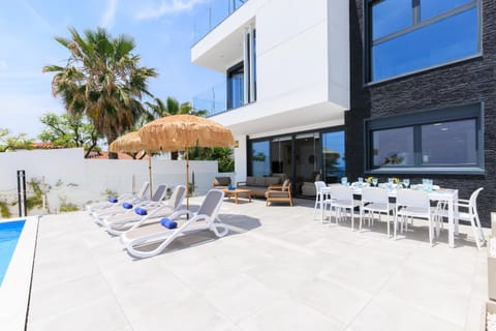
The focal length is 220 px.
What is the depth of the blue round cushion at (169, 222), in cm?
428.9
